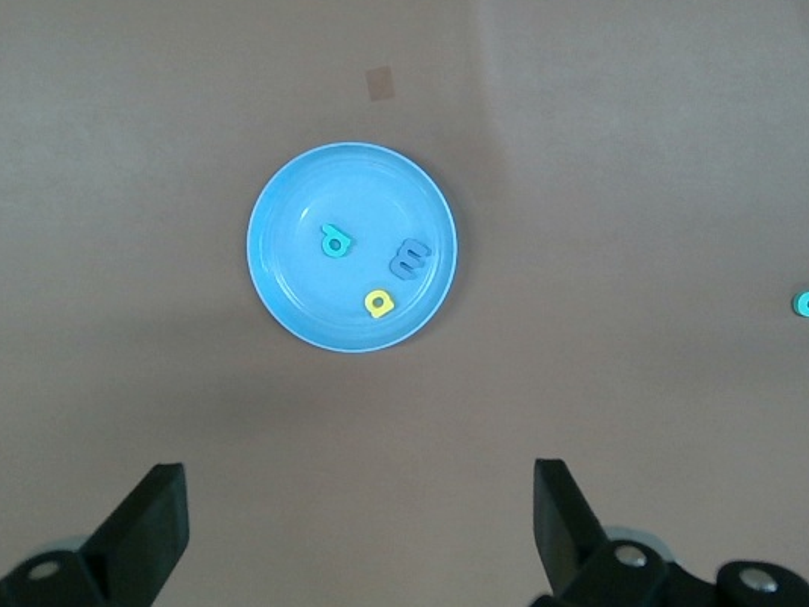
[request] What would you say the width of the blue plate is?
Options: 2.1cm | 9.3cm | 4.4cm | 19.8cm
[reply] 19.8cm
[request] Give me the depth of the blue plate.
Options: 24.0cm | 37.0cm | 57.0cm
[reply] 57.0cm
